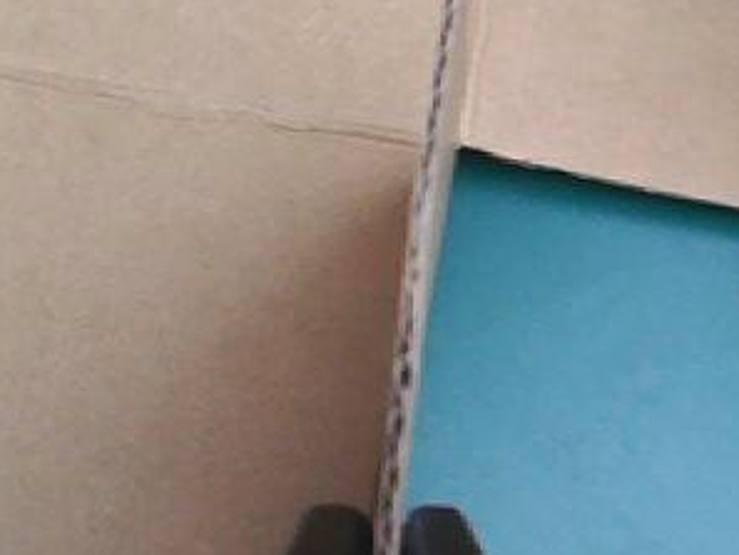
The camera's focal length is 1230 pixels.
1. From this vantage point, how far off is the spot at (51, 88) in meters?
0.217m
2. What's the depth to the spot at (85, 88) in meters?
0.217m
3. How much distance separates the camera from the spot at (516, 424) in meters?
0.200m
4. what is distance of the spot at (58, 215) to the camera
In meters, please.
0.209m
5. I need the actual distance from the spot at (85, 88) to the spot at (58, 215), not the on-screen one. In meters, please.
0.025m
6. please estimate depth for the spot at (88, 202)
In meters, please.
0.209m
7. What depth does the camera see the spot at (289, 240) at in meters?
0.209m
